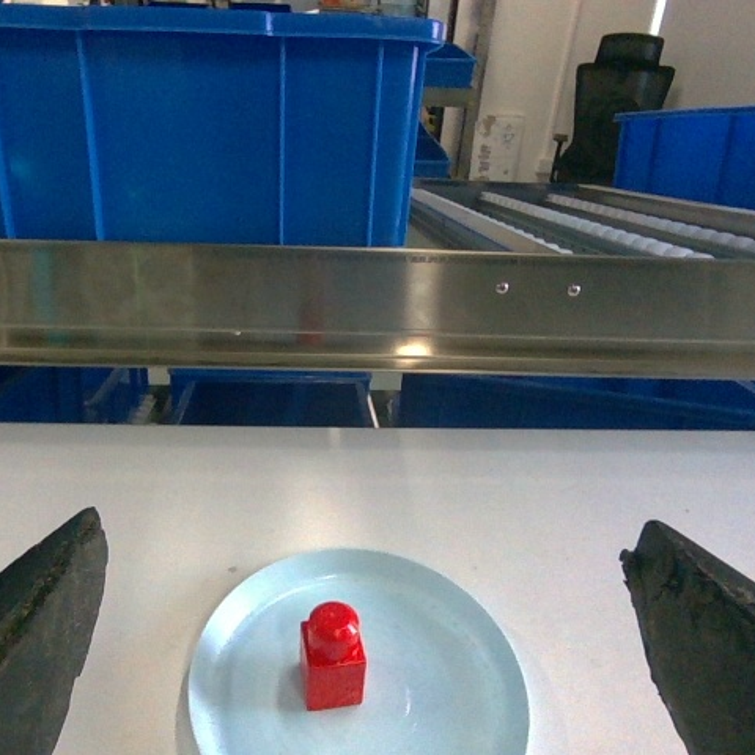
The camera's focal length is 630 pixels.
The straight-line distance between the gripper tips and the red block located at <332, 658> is 10.0 in.
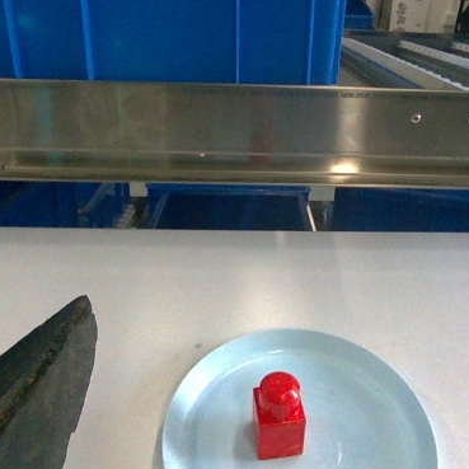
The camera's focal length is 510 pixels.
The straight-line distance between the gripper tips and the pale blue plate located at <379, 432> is 11.8 in.
